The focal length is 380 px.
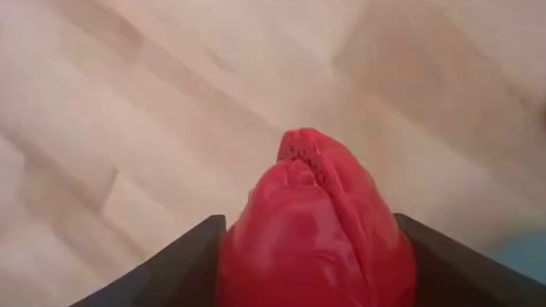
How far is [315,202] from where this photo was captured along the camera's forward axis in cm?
7.6

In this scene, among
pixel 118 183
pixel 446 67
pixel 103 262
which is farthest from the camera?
pixel 103 262

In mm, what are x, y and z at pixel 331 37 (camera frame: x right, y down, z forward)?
(29, -57, 189)

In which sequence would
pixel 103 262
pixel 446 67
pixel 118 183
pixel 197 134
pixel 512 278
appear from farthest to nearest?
pixel 103 262
pixel 118 183
pixel 197 134
pixel 446 67
pixel 512 278

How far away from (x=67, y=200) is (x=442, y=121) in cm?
26.7

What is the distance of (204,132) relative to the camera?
229mm

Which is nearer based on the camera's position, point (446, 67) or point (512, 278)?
point (512, 278)

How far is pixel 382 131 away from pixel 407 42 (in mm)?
44

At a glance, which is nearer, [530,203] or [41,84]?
[530,203]

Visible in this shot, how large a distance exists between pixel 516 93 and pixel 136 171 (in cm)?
22.3

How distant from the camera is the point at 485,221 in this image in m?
0.184

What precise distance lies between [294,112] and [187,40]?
2.94 inches

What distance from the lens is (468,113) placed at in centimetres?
17.5

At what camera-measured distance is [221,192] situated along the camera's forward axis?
0.771 feet

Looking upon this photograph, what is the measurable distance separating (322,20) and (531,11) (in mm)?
89

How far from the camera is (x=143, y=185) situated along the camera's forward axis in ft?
0.842

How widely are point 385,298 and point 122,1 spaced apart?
224 millimetres

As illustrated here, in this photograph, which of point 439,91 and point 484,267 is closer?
point 484,267

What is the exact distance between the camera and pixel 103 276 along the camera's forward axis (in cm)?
29.5

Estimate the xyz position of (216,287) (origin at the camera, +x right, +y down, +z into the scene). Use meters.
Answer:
(-0.013, 0.031, 0.087)

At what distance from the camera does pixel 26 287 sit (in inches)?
13.30

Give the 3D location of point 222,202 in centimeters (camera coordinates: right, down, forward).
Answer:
(-3.2, 3.1, 23.7)

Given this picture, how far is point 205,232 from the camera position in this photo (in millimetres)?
90
